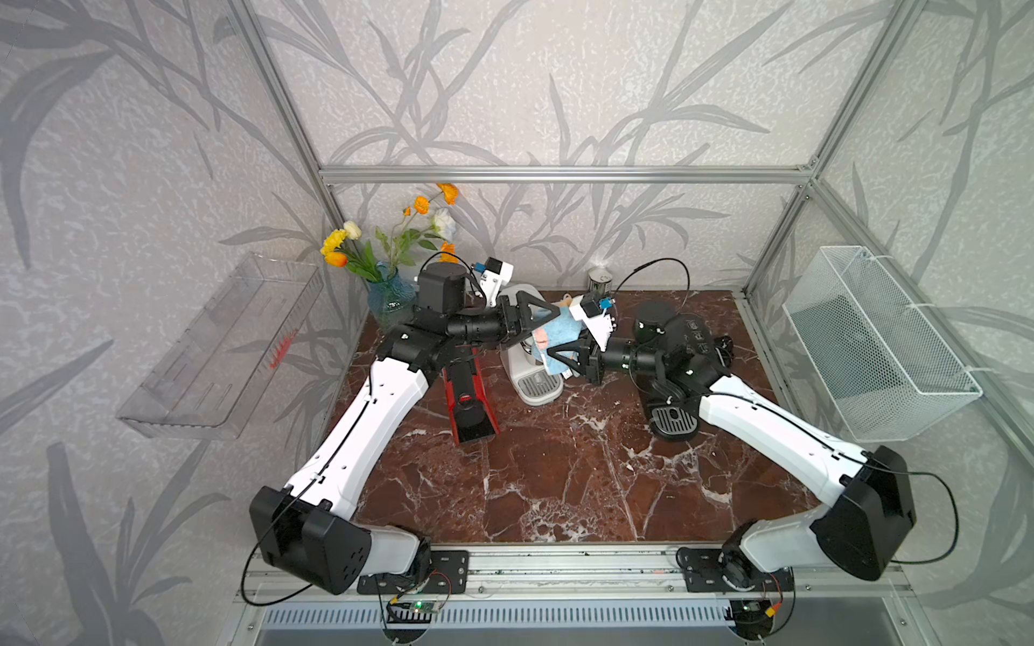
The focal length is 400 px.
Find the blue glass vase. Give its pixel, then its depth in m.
(386, 296), 1.051 m
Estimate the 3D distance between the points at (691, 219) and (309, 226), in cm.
98.7
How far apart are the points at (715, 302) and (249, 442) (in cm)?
121.4
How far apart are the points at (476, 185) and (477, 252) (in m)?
0.218
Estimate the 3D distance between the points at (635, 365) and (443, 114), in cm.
69.1
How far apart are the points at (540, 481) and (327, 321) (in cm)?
68.6
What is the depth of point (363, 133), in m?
0.906
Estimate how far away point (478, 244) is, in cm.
115.3
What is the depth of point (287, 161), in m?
0.876
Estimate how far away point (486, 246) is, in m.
1.157
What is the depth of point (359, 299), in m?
1.211
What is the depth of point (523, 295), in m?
0.614
